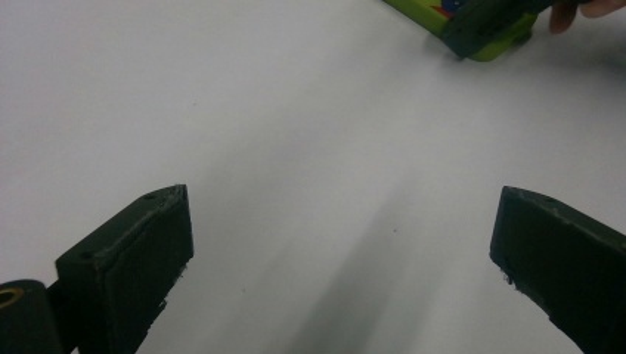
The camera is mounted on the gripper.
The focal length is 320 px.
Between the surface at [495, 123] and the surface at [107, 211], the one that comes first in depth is the surface at [107, 211].
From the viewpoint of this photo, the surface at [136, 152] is 0.162 m away.
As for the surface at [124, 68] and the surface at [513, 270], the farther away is the surface at [124, 68].
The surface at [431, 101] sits 0.197 m from the camera.
